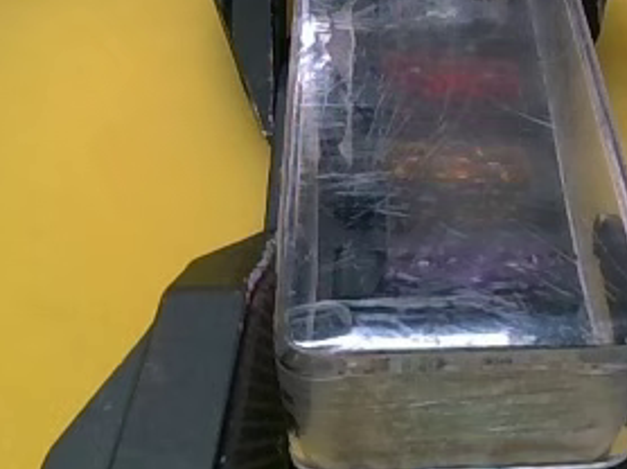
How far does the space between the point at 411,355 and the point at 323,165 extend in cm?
3.1

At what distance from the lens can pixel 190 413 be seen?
6.7cm

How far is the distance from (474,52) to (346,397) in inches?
2.08

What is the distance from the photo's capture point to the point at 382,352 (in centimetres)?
8.0

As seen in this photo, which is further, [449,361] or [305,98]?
[305,98]

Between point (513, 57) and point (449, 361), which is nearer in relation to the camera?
point (449, 361)

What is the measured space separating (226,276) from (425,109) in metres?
0.038

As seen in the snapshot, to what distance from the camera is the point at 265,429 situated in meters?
0.077

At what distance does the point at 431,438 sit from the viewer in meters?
0.088

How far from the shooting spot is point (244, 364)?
0.072 m

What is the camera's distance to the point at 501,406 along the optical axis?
3.31 inches

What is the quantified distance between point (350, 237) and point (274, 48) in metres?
0.077

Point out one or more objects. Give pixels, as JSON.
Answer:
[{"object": "clear cover", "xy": [454, 161]}]

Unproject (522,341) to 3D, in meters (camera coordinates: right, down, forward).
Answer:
(0.019, 0.010, 0.081)

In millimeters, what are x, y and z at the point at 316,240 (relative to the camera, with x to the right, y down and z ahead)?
(0, 1, 93)

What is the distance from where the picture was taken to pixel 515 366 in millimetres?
80

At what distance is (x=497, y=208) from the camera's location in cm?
9.6
